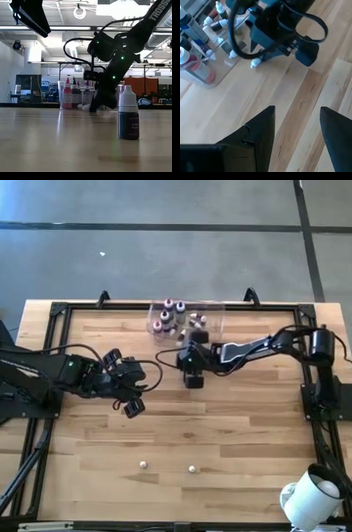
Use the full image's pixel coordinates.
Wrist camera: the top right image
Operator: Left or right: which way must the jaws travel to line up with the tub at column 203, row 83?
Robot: From what I can see, left.
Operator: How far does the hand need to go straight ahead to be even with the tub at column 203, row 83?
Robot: Roughly 22.0 cm ahead of the tips.
